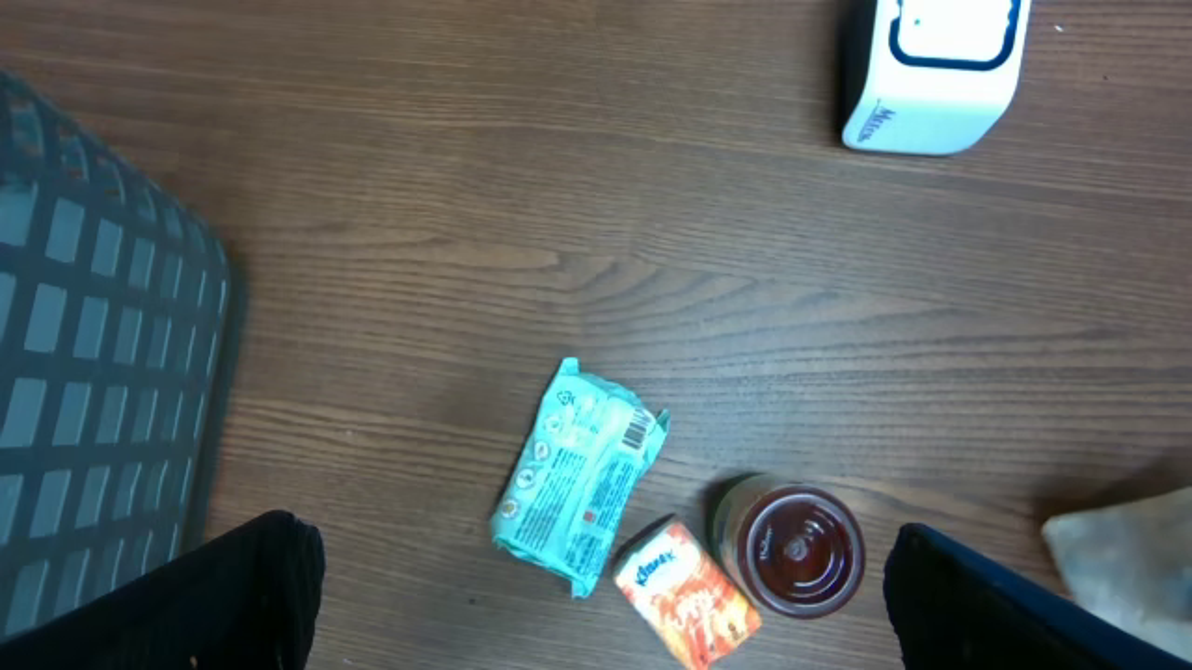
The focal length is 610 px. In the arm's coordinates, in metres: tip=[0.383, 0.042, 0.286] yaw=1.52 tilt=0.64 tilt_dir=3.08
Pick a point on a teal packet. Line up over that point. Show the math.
Teal packet: at (593, 443)
Going straight down, the gripper lands at: (592, 476)
Error right in the image ~ 0.000 m
Error up in the image ~ 0.019 m
Image right, in the arm's axes = (cos(yaw), sin(yaw)) = (cos(1.52), sin(1.52)) = (0.051, 0.999)
Image up, in the arm's axes = (-sin(yaw), cos(yaw)) = (-0.999, 0.051)
Move = error right * image right + error up * image up = 0.000 * (0.051, 0.999) + 0.019 * (-0.999, 0.051) = (-0.019, 0.001) m
Goal = tip + move = (0.383, 0.042) + (-0.019, 0.001) = (0.364, 0.043) m
Distance to move = sqrt((-0.019)**2 + 0.001**2) = 0.019 m
Lined up before the move (within 0.02 m)? 0.019 < 0.02, so yes
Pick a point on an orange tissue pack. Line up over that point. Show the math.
Orange tissue pack: at (701, 615)
Going straight down, the gripper lands at: (592, 476)
Error right in the image ~ 0.063 m
Error up in the image ~ -0.077 m
Image right, in the arm's axes = (cos(yaw), sin(yaw)) = (cos(1.52), sin(1.52)) = (0.051, 0.999)
Image up, in the arm's axes = (-sin(yaw), cos(yaw)) = (-0.999, 0.051)
Move = error right * image right + error up * image up = 0.063 * (0.051, 0.999) + (-0.077) * (-0.999, 0.051) = (0.080, 0.059) m
Goal = tip + move = (0.383, 0.042) + (0.080, 0.059) = (0.463, 0.101) m
Distance to move = sqrt(0.080**2 + 0.059**2) = 0.099 m
Lined up before the move (within 0.02 m)? 0.099 >= 0.02, so no
